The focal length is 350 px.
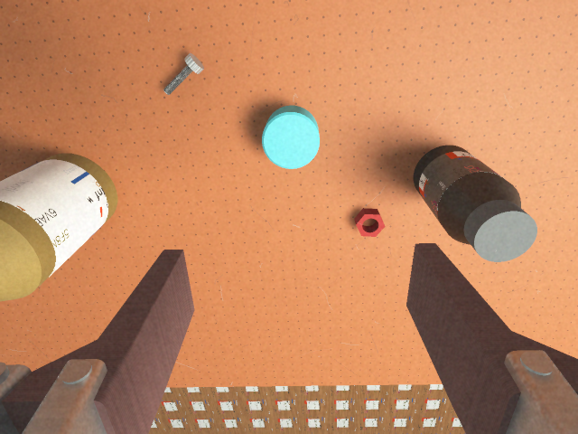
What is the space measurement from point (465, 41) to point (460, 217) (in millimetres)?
111

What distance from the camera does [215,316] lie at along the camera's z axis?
0.33 m

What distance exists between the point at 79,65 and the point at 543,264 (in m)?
0.38

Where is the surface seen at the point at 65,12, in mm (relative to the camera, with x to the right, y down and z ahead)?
(-137, -126, 214)

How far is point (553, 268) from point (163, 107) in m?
0.33

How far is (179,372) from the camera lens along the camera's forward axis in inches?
14.50

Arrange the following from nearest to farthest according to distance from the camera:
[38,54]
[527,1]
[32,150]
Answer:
[527,1] → [38,54] → [32,150]

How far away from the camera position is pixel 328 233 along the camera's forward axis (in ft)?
0.92

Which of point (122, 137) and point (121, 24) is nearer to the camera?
point (121, 24)

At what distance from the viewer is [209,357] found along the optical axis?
0.35 meters

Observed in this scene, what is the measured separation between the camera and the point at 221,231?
0.932 ft

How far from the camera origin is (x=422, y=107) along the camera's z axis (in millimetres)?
232

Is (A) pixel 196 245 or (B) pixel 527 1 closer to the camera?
(B) pixel 527 1

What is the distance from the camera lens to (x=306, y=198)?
0.27 m

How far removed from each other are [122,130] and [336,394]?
6.232ft

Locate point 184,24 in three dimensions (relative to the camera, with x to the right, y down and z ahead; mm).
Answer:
(-64, -118, 215)

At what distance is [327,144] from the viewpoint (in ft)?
0.81
